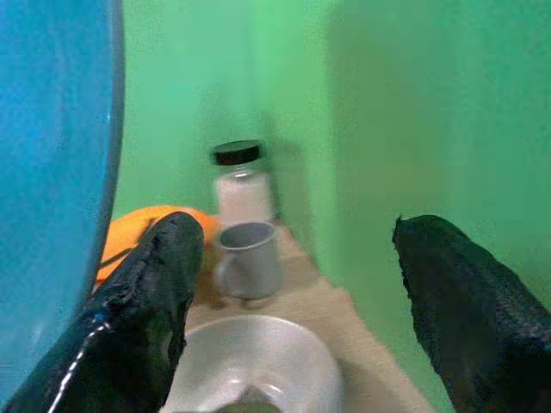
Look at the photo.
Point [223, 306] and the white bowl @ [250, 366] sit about 138 mm from each other.
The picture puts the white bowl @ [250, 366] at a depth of 316 mm.
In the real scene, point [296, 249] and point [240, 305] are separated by 142 mm, point to point.
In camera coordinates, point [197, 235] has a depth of 98 mm.
